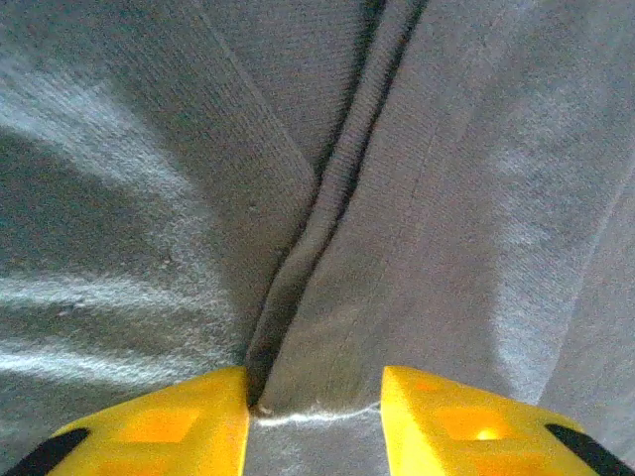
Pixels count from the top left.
Find the gripper-frame vertical offset from the pointing axis to the t-shirt at column 446, row 198. -> 4 centimeters up
Would the hand remain short of the t-shirt at column 446, row 198 following a 1 centimeter forward move along its axis? -> yes
State the lateral offset of the t-shirt at column 446, row 198 with respect to the gripper tips. -> 3 centimeters to the right
